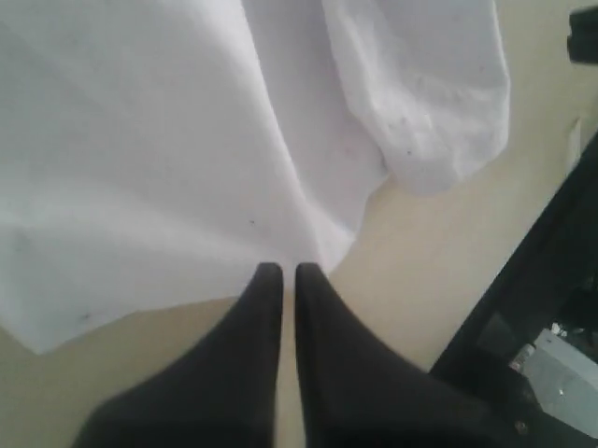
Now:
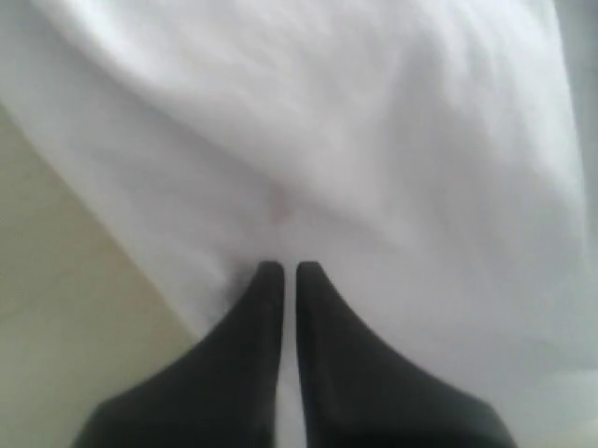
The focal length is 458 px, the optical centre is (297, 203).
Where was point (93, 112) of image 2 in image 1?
out of view
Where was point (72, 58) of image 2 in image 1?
out of view
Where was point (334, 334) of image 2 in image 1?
on the gripper
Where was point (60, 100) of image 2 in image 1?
out of view
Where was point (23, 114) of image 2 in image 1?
out of view
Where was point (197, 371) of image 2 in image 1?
on the gripper
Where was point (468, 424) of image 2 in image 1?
on the gripper
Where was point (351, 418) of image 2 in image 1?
on the gripper
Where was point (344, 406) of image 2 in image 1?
on the gripper
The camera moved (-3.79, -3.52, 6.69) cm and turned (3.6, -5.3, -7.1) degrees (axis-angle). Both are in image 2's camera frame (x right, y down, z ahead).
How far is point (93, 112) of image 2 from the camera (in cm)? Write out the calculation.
Match in image 1: out of view, so can't triangulate
Depth by eye ≈ 10.9 cm
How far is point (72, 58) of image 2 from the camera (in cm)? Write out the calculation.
Match in image 1: out of view, so can't triangulate
Depth by eye ≈ 10.4 cm
